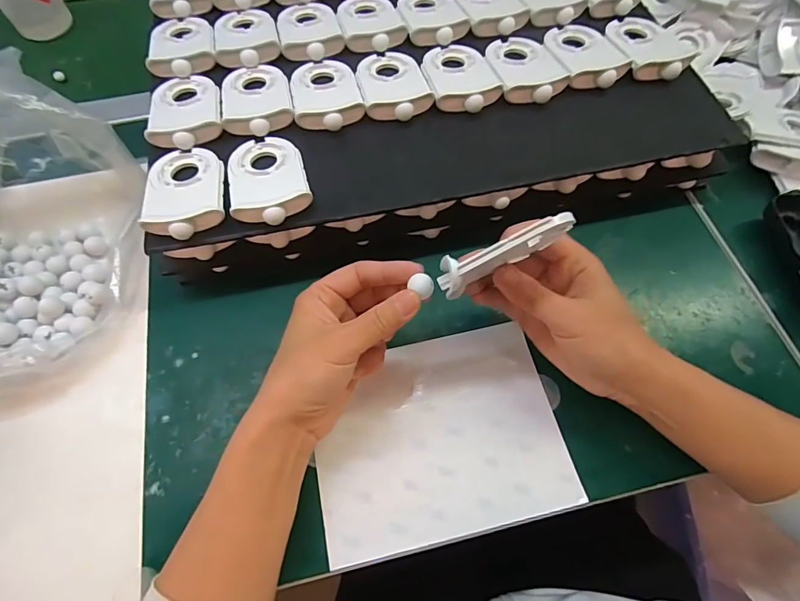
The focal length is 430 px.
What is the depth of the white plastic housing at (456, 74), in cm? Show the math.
Edges: (425, 78), (498, 79)
True span ≈ 6.4 cm
Span in pixels = √((498 − 425)² + (79 − 78)²) = 73 px
Depth = focal length × true span ÷ span in pixels = 430 × 6.4 ÷ 73 = 37.7 cm
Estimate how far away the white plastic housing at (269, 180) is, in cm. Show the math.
Edges: (269, 137), (270, 225)
True span ≈ 6.8 cm
Span in pixels = √((270 − 269)² + (225 − 137)²) = 88 px
Depth = focal length × true span ÷ span in pixels = 430 × 6.8 ÷ 88 = 33.2 cm
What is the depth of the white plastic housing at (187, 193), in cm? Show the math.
Edges: (179, 150), (179, 240)
True span ≈ 6.8 cm
Span in pixels = 240 − 150 = 90 px
Depth = focal length × true span ÷ span in pixels = 430 × 6.8 ÷ 90 = 32.5 cm
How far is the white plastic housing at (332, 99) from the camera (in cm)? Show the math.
Edges: (291, 95), (361, 95)
True span ≈ 6.1 cm
Span in pixels = 361 − 291 = 70 px
Depth = focal length × true span ÷ span in pixels = 430 × 6.1 ÷ 70 = 37.5 cm
